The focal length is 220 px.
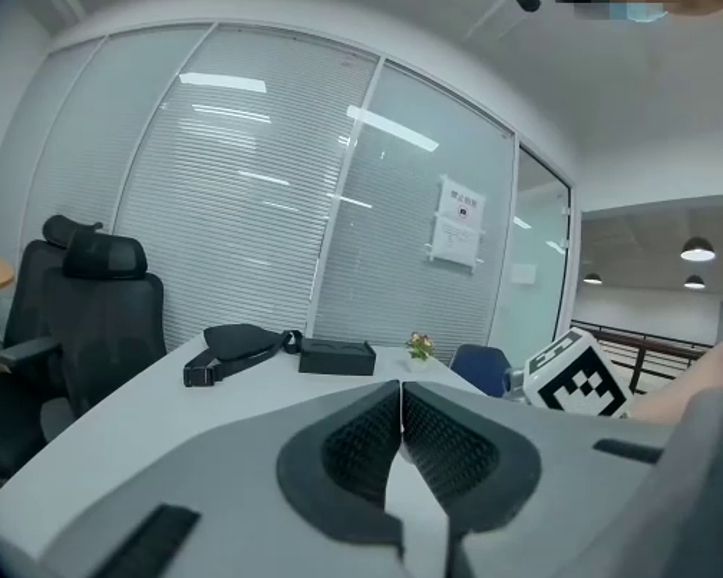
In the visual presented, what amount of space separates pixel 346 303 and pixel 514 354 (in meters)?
1.313

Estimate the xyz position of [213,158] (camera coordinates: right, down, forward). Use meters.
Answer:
(-0.681, -0.564, 0.797)

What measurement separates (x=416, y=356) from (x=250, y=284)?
2.405 ft

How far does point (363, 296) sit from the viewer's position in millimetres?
1015

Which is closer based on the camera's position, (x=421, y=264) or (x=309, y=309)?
(x=309, y=309)

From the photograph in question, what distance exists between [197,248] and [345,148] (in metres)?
0.797

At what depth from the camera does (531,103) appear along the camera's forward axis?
111.2cm

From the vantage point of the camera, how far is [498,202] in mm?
1132

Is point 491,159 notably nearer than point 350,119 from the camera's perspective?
No

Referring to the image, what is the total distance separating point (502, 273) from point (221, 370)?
1.436m

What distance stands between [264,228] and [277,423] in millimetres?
952

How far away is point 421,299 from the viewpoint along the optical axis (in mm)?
1079

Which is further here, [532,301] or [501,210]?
[532,301]

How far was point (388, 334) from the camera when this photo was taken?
105.9cm

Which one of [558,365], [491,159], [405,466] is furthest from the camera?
[491,159]

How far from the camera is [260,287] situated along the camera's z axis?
35.72 inches

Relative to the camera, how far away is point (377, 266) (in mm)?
1013

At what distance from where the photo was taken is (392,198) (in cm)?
99.2

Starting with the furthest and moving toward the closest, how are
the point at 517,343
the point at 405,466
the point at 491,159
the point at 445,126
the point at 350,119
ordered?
the point at 517,343 → the point at 491,159 → the point at 445,126 → the point at 350,119 → the point at 405,466

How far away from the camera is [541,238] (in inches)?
51.57

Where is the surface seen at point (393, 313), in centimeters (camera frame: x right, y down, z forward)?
(15.7, 12.2, 105.5)

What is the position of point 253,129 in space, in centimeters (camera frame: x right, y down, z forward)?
(-52.0, -71.3, 81.7)

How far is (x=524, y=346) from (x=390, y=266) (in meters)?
1.284
